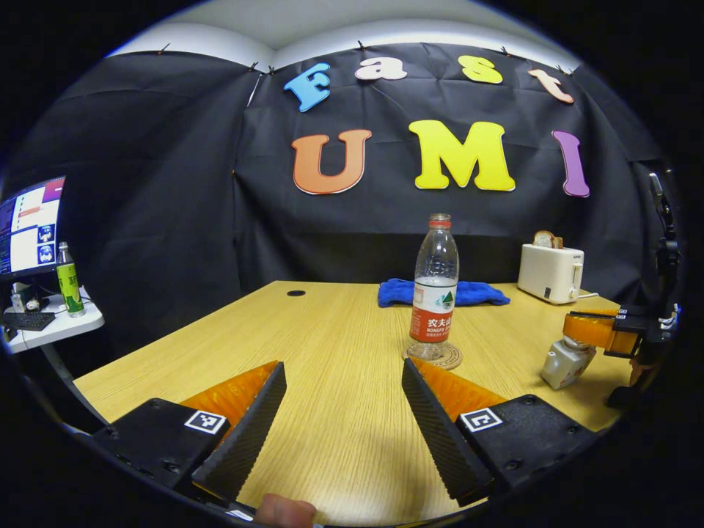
how far is it point (369, 207) to point (242, 216)
I need it in cm.
44.6 cm.

What's the depth to point (242, 216), in cm?
75.2 cm.

Find the distance between point (488, 229) and the camera. I need it in cm.
61.5 cm.

I need the actual distance from point (412, 336) to point (488, 229), not the on-screen one. I need it in cm.
51.6 cm.

Depth reading at point (369, 207), in cm?
67.4 cm.

Give me the range from the camera to point (298, 114). I need it in cm.
71.8 cm.

